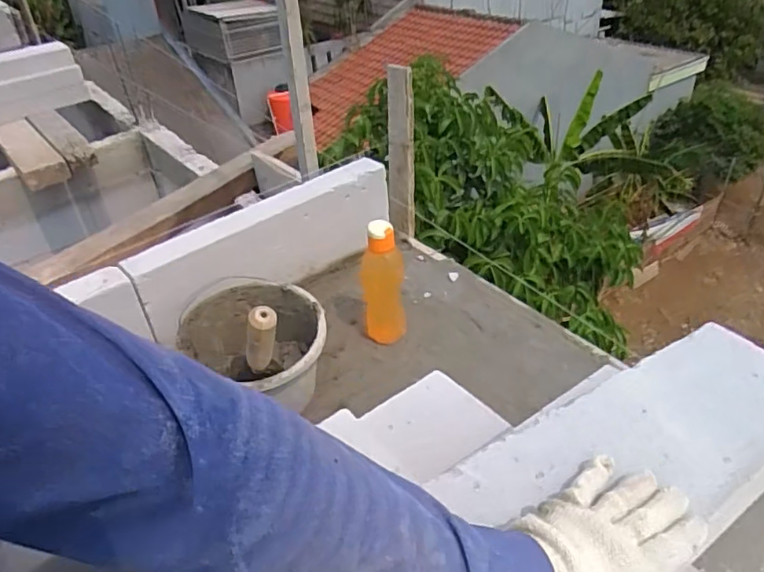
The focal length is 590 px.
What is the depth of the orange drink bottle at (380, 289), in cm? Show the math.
Opposite edges: (379, 219), (385, 344)
Actual span ≈ 24.1 cm
Span in the image = √((385 - 379)² + (344 - 219)²) = 125 px
Depth = focal length × actual span / span in the image = 590 × 24.1 / 125 = 113.8 cm
